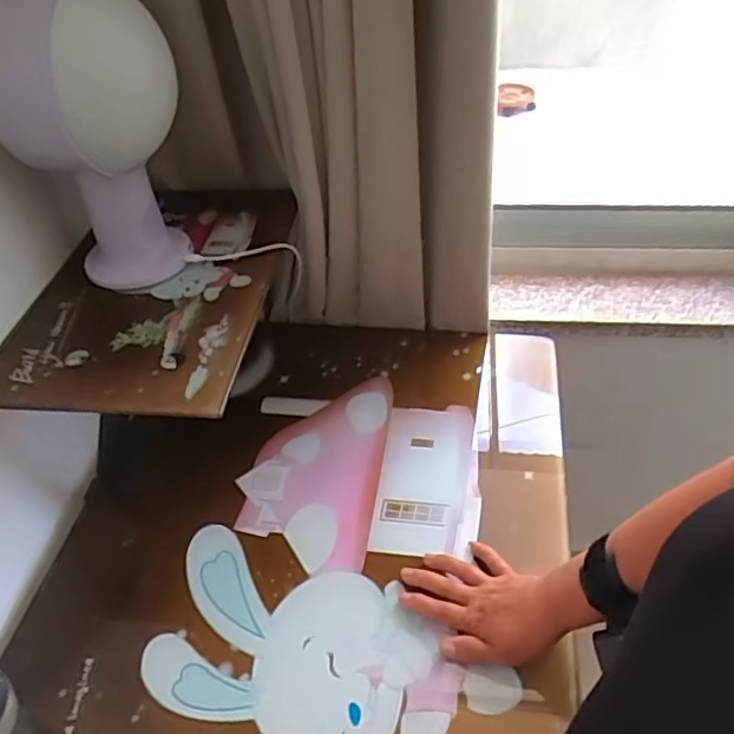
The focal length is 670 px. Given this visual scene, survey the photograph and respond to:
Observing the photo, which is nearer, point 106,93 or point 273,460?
point 106,93

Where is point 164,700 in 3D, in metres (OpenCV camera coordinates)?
(-0.187, 0.307, 0.597)

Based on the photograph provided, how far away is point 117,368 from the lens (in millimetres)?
630

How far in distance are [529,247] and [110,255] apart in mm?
664

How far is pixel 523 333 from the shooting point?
100.1 cm

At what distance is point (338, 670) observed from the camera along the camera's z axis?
0.612 m

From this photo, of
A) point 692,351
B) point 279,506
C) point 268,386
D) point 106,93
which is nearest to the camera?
point 106,93

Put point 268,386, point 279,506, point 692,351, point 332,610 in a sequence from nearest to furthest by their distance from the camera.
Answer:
point 332,610 → point 279,506 → point 268,386 → point 692,351

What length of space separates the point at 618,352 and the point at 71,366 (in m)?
0.773

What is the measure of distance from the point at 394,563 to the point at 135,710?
0.282 m

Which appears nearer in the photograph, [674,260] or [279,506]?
[279,506]

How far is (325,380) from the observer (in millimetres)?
915

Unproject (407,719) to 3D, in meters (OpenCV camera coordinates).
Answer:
(0.035, 0.310, 0.568)

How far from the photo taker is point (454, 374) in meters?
0.921

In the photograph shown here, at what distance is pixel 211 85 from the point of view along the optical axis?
753 mm

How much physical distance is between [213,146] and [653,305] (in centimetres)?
70.2

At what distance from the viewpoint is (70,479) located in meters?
0.761

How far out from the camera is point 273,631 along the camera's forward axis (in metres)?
0.643

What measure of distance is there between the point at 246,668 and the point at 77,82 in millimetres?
529

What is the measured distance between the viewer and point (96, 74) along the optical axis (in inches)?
21.65

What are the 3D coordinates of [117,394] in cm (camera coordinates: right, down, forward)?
(-22.6, 2.6, 60.2)

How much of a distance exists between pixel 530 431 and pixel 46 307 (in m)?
0.684
